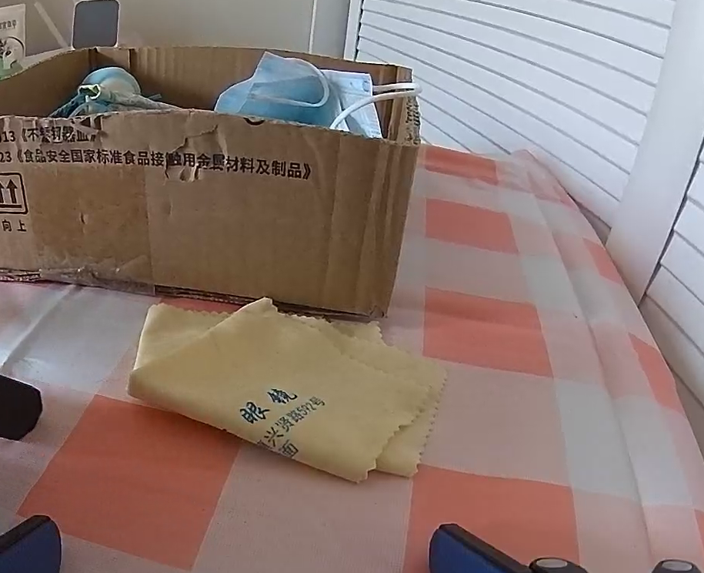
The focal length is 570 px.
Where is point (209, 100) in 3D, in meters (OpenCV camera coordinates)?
(-0.106, -0.151, 0.431)

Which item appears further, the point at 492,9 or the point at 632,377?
the point at 492,9

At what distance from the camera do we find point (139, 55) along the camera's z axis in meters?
0.413

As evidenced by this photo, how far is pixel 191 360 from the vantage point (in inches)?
7.30

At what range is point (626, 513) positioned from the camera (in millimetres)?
170

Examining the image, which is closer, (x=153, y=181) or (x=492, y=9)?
(x=153, y=181)

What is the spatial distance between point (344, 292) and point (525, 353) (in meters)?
0.082

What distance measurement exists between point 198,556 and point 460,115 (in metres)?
0.624

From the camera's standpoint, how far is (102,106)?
0.327 m

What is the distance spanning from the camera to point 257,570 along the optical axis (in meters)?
0.136

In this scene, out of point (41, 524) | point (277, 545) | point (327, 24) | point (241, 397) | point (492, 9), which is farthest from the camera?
point (327, 24)

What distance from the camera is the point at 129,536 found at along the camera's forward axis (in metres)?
0.138

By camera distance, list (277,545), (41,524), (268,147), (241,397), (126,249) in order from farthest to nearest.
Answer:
(126,249) > (268,147) > (241,397) > (277,545) > (41,524)

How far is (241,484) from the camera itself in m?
0.161

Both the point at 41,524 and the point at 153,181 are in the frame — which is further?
the point at 153,181

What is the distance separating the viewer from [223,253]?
22.2 centimetres

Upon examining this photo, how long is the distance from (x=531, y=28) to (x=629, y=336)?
0.375 m

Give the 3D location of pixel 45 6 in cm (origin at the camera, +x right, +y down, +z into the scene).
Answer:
(-49.6, -52.0, 81.6)

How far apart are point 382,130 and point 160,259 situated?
0.155 meters

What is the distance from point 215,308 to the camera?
0.763 ft

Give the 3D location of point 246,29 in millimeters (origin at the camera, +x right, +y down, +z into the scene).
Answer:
(-170, -476, 965)

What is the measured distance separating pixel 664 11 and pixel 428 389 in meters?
0.360

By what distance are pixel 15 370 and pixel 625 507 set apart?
22.6 centimetres
